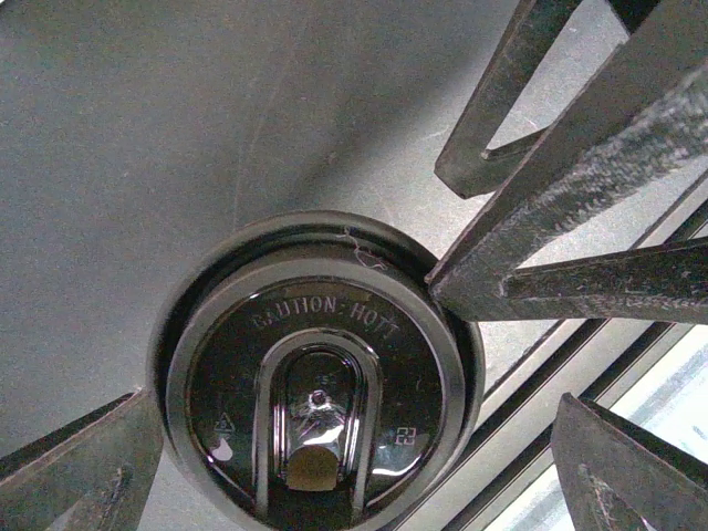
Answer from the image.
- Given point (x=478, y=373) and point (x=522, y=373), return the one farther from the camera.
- Point (x=522, y=373)
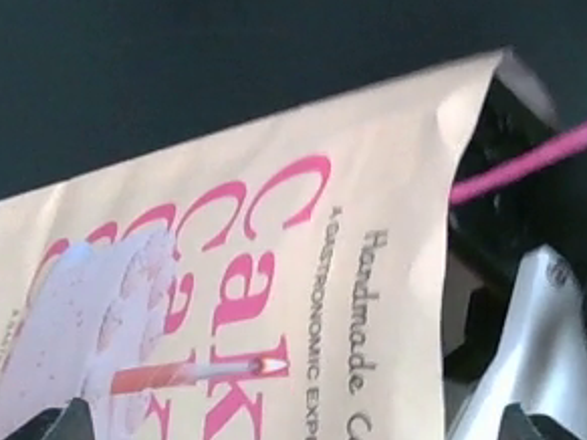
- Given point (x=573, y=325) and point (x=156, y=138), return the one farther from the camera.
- Point (x=156, y=138)
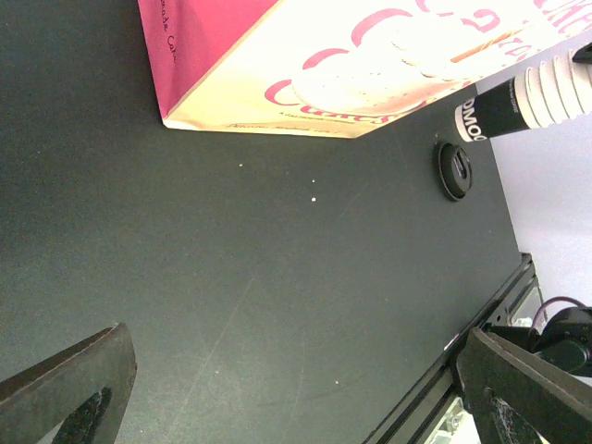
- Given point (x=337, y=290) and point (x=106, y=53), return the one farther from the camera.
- Point (x=337, y=290)
